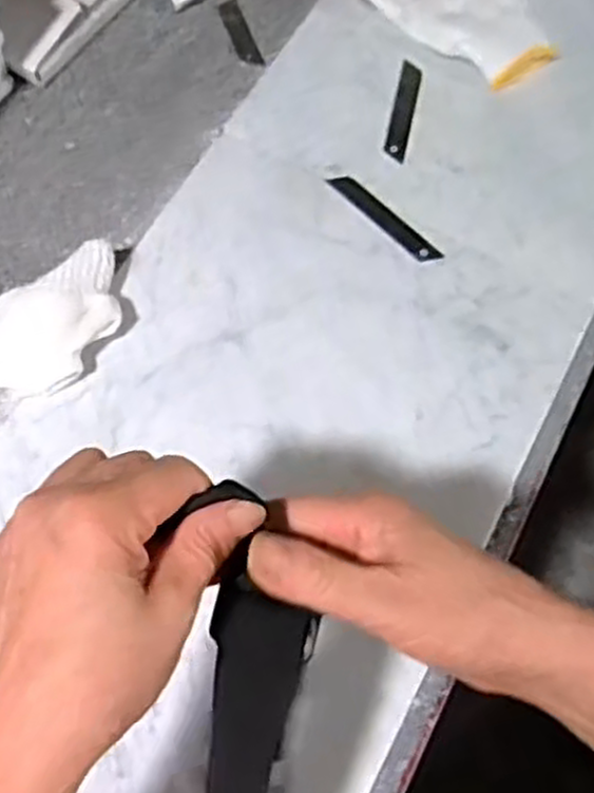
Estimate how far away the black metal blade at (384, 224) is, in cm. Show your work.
Endpoints: (334, 176), (435, 261)
Actual span ~ 9.6 cm
Apparent span = sqrt((435 - 334)**2 + (261 - 176)**2) = 132 px
Focal length ~ 860 px
Depth = focal length * actual span / apparent span = 860 * 9.6 / 132 = 62.5 cm
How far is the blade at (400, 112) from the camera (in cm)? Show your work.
Endpoints: (413, 62), (392, 160)
Actual span ~ 7.9 cm
Apparent span = sqrt((413 - 392)**2 + (160 - 62)**2) = 100 px
Depth = focal length * actual span / apparent span = 860 * 7.9 / 100 = 67.9 cm
